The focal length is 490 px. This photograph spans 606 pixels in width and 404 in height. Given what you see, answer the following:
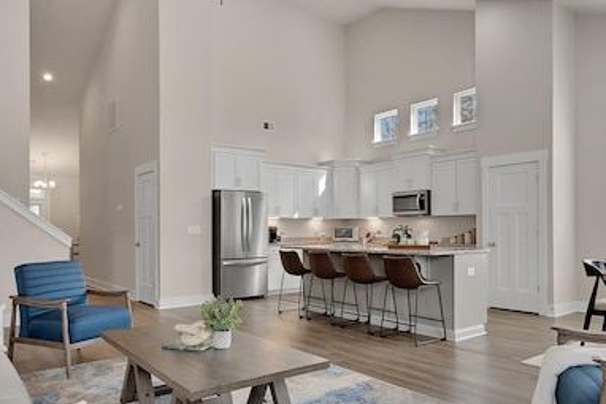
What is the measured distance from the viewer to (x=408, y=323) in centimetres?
521

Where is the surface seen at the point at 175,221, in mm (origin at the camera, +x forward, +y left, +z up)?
(7154, 1859, -293)

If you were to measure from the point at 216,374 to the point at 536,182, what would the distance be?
5408 mm

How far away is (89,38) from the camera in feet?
32.3

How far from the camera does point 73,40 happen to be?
981 centimetres

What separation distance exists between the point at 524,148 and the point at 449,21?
3.03 metres

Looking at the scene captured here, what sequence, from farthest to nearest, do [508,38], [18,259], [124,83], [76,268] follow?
[124,83] > [508,38] > [18,259] > [76,268]

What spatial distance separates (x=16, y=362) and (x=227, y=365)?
271 cm

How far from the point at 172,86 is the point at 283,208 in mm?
2944

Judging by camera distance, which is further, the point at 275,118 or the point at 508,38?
the point at 275,118

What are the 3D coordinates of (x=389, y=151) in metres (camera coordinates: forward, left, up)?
(9.43, -1.63, 0.93)

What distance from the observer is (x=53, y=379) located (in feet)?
11.8

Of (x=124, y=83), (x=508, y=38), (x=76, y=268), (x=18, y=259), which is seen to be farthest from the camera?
(x=124, y=83)

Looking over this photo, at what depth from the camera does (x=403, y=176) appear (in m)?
8.56

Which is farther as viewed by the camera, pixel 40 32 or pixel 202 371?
pixel 40 32

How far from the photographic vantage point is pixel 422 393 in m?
3.27

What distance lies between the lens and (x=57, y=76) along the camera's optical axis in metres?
10.6

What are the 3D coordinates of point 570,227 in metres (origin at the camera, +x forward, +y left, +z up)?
(6.47, -3.50, -0.35)

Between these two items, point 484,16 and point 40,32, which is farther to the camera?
point 40,32

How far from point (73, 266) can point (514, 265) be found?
5.35 metres

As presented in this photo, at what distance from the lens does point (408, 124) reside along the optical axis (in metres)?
9.07

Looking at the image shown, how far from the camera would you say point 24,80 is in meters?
6.78

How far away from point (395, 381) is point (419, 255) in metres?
1.71
